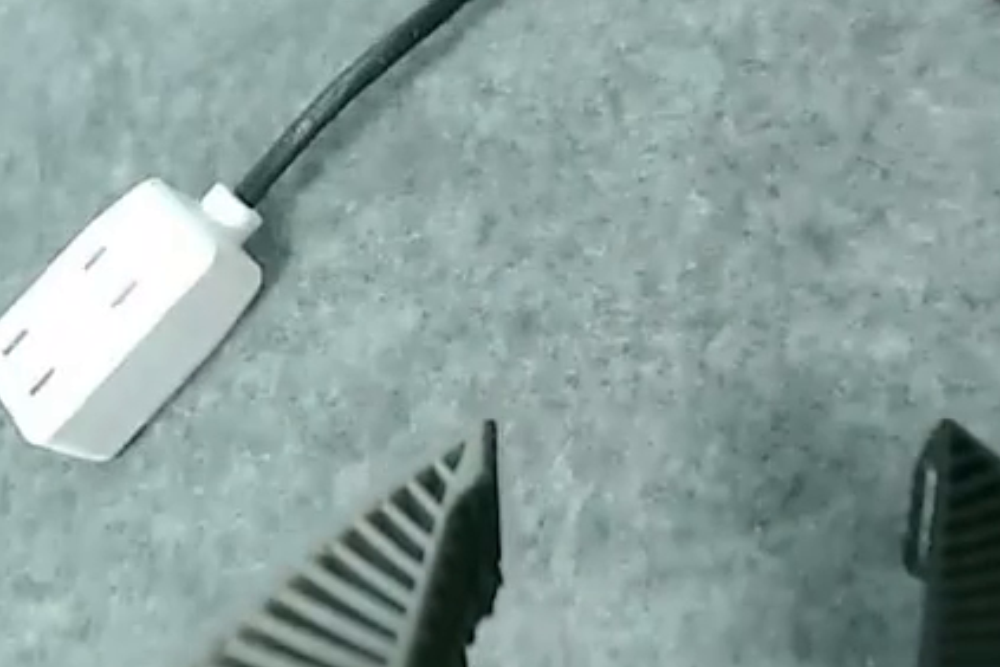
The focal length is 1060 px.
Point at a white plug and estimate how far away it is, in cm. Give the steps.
Location: (133, 303)
Opposite edges: (19, 428), (235, 196)
Apparent size = √((235 - 19)² + (428 - 196)²) = 317 px
Actual size ≈ 5.7 cm
Distance from the camera = focal length × actual size / apparent size = 1060 × 5.7 / 317 = 19.1 cm
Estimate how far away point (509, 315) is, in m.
0.189
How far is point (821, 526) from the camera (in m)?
0.160
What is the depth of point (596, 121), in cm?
19.7
